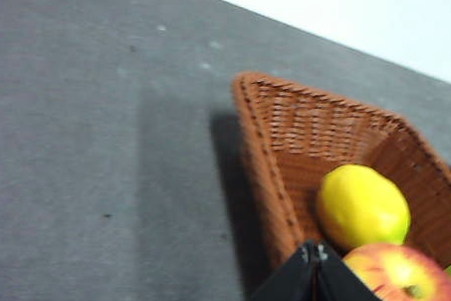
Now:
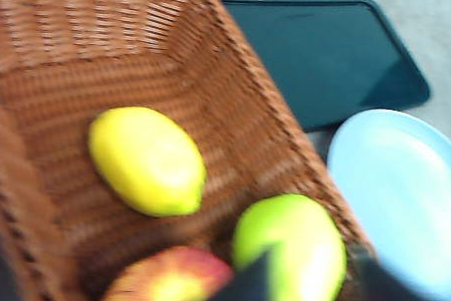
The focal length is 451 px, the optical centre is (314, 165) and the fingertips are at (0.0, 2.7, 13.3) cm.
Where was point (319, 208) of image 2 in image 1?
out of view
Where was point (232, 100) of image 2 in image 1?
[425, 202]
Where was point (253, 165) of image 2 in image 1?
[442, 256]
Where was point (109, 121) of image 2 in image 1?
[341, 169]
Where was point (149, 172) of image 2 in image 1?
[371, 202]
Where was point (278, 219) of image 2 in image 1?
out of view
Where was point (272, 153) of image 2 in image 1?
out of view
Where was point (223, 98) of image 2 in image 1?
[416, 201]
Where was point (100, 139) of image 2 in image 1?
[333, 181]
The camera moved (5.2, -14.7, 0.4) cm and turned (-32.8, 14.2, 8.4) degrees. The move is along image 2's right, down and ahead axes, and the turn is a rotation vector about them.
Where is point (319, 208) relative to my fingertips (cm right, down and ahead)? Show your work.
Same point in image 1: out of view, so can't triangulate
Depth by eye ≈ 29.0 cm
Right of the camera = (x - centre x) × depth / focal length = (319 - 314) × 29.0 / 451 = 0.3 cm
Down from the camera = (y - centre y) × depth / focal length = (208 - 165) × 29.0 / 451 = 2.8 cm
From the fingertips = (right, down, depth) - fingertips = (0.3, 2.8, 29.0) - (0.0, 2.7, 13.3) = (0.3, 0.1, 15.7) cm
Is that point where the fingertips would close? no
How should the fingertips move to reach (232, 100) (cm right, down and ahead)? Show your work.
Same point in image 1: (425, 202)
Lens distortion: small
Without the rotation = (425, 202) rotated by (32.8, -14.2, -8.4) degrees = (299, -84)
Disparity in y = -84 - 100 = -184 px
Pixels from centre = -84 - 165 = -249 px
Depth = (focal length × move down - pixels from centre × move ahead) / disparity = (451 × (-14.7) - (-249) × 0.4) / (-184) = (-6629.7 - (-99.6)) / (-184) = -6530.1 / (-184) = 35.5 cm
Right of the camera = (x - centre x) × depth / focal length = (232 - 314) × 35.5 / 451 = -6.5 cm
Down from the camera = (y - centre y) × depth / focal length = (100 - 165) × 35.5 / 451 = -5.1 cm
From the fingertips = (right, down, depth) - fingertips = (-6.5, -5.1, 35.5) - (0.0, 2.7, 13.3) = (-6.5, -7.8, 22.2) cm
Is that point where the fingertips would close? no
